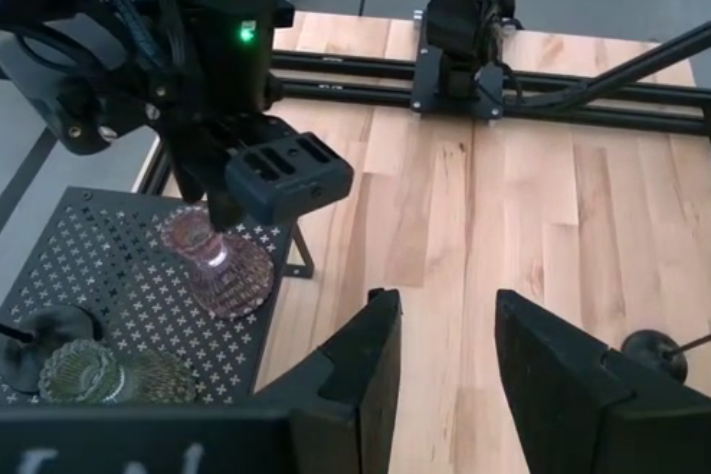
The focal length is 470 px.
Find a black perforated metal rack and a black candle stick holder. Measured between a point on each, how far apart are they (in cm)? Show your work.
Black perforated metal rack: at (102, 267), depth ≈ 39.5 cm
Black candle stick holder: at (56, 324), depth ≈ 35.6 cm
Offset in the image plane ≈ 4.3 cm
Depth offset = 39.5 - 35.6 = 3.9 cm
Straight-line distance = √(offset in the image plane² + depth offset²) = √(4.3² + 3.9²) = 5.8 cm
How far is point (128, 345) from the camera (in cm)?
36.4
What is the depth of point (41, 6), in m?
0.178
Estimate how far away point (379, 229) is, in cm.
57.0
